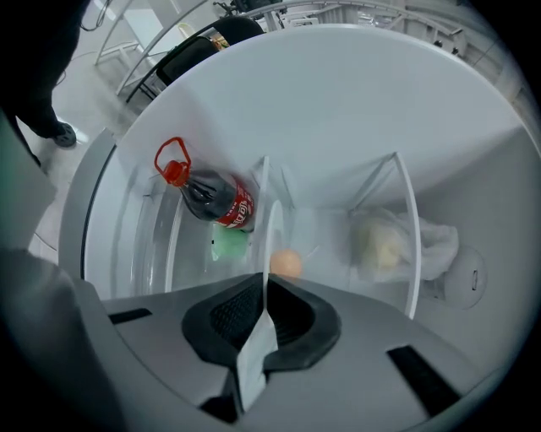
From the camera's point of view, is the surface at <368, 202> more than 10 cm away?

Yep

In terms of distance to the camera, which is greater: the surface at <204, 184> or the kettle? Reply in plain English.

This photo doesn't show any kettle.

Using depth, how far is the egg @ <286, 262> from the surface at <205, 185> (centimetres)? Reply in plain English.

In the real scene, the egg @ <286, 262> and the surface at <205, 185> are separated by 16.2 cm, point to point.

